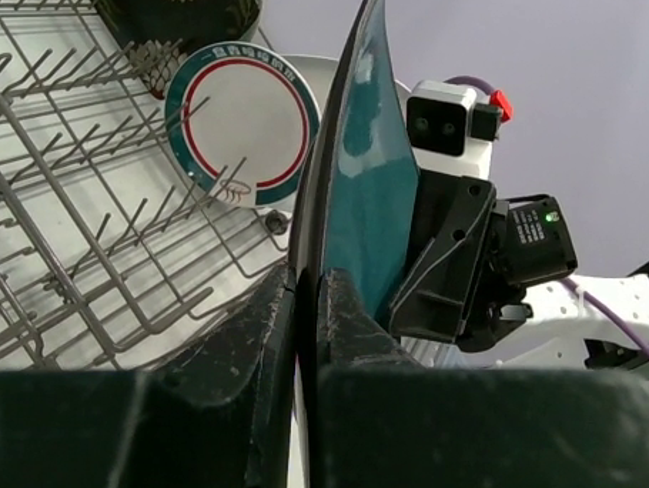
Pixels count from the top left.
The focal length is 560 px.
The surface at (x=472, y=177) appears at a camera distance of 34.0 cm.
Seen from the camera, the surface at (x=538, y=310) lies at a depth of 48.7 cm.
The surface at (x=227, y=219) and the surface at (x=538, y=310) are 42.5 cm apart.
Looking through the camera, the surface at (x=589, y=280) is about 53.7 cm away.
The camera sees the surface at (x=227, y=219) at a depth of 75.6 cm.
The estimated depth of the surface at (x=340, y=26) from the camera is 97.6 cm.
